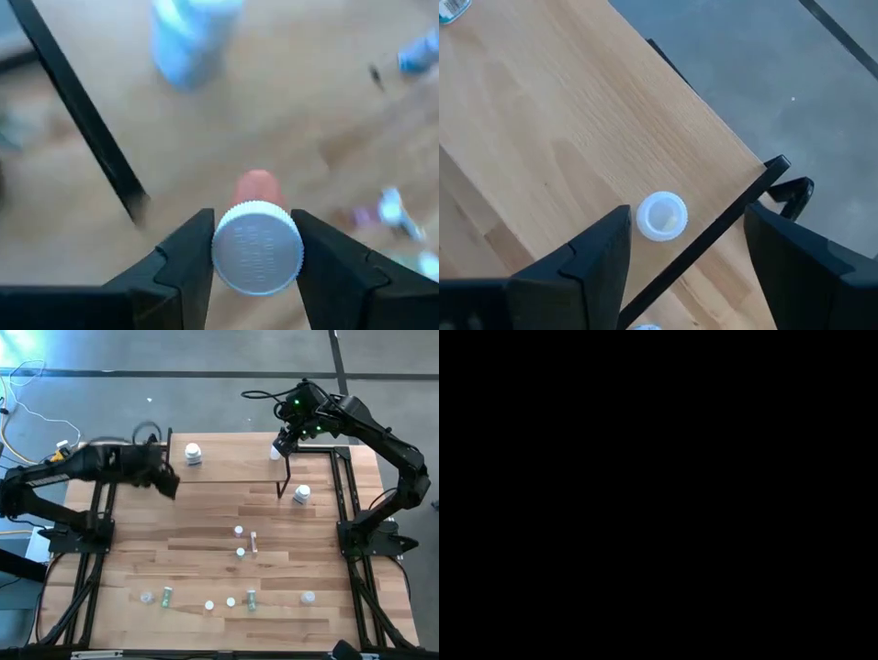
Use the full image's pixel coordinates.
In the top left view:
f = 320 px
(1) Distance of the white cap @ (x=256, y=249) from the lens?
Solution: around 8.7 cm
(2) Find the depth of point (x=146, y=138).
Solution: around 22.4 cm
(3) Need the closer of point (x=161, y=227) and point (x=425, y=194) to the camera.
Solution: point (x=161, y=227)
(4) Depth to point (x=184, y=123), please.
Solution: around 23.3 cm
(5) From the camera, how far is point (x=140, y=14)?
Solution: around 24.7 cm
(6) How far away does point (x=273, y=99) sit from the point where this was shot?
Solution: around 42.7 cm
